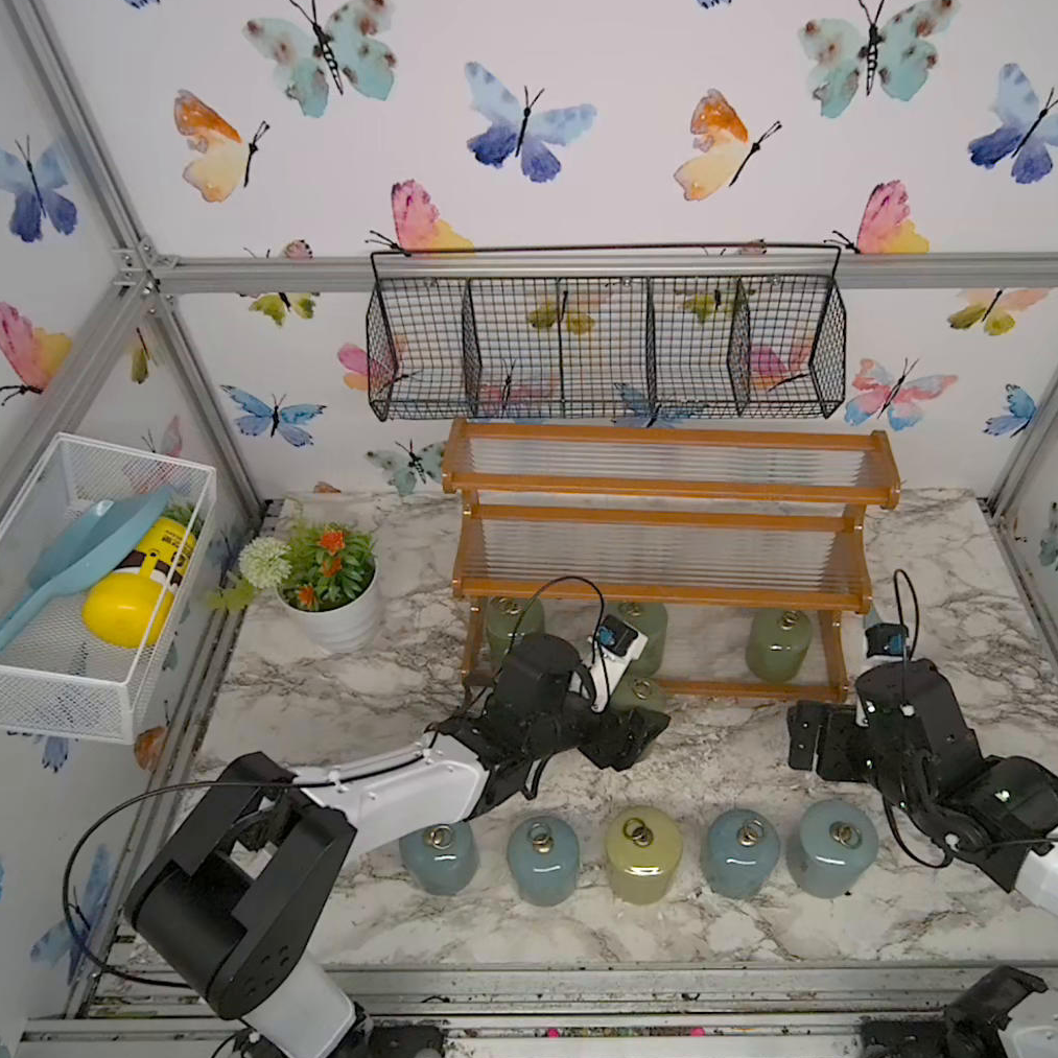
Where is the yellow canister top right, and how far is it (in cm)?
(644, 850), 80.5 cm
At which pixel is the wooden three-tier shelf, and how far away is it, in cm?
(733, 561), 116.5 cm
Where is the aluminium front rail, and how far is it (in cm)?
(643, 1042), 77.8 cm
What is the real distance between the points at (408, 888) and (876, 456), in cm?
70.7
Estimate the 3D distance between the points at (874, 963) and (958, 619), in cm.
49.1
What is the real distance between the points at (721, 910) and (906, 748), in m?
0.352
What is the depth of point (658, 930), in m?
0.841
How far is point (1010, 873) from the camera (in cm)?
54.0
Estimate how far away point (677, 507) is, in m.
1.236
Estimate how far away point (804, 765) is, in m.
0.740
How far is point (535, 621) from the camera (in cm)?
98.0
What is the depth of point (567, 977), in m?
0.825
